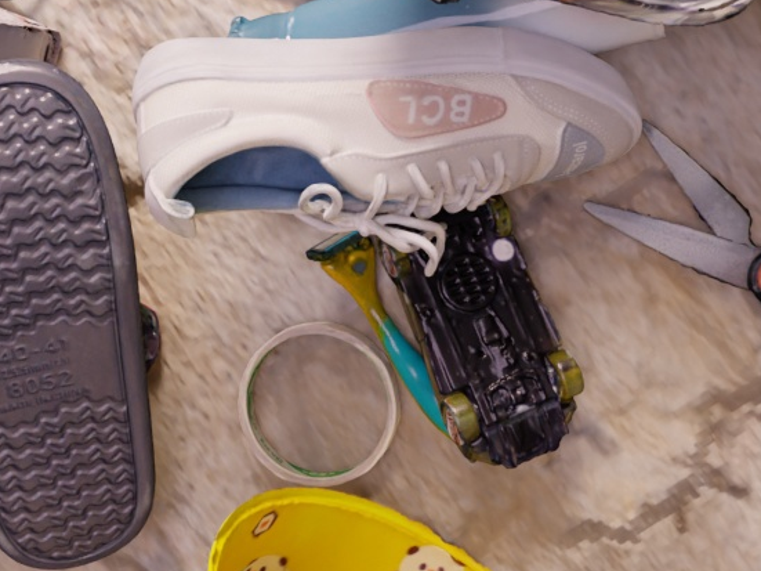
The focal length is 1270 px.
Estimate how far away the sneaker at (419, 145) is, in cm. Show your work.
Edges: (140, 158), (641, 135)
Physical span across the line of sight ≈ 22.8 cm
Span in the image = √((641 - 140)² + (158 - 135)²) = 502 px
Depth = focal length · physical span / span in the image = 1270 · 22.8 / 502 = 57.7 cm
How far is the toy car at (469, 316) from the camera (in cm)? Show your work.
Edges: (438, 215), (543, 454)
Physical span across the line of sight ≈ 13.0 cm
Span in the image = √((543 - 438)² + (454 - 215)²) = 261 px
Depth = focal length · physical span / span in the image = 1270 · 13.0 / 261 = 63.3 cm
